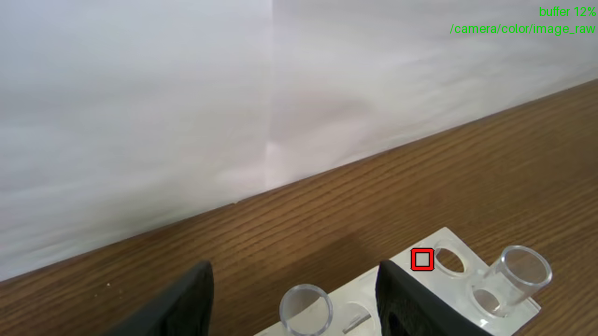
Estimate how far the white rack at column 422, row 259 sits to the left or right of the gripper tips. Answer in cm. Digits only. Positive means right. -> 6.2
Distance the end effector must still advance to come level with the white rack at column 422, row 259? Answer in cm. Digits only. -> 4.9
